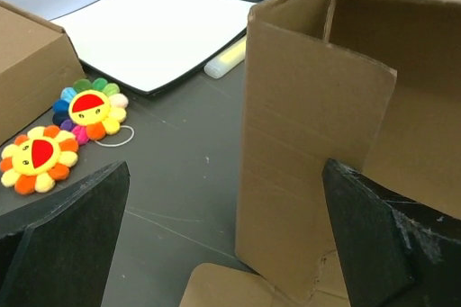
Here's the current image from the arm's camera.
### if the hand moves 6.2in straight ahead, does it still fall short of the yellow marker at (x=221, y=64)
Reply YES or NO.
YES

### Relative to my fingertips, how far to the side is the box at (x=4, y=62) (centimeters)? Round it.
Close to 21cm to the left.

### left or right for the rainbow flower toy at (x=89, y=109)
I'd say left.

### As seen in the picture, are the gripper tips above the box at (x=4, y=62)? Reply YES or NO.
NO.

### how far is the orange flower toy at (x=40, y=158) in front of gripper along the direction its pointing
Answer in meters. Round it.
0.09m from the fingertips.

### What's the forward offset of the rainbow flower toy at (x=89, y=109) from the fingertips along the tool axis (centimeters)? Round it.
The rainbow flower toy at (x=89, y=109) is 15cm ahead.

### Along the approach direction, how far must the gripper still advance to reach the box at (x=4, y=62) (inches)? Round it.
7in from the fingertips.

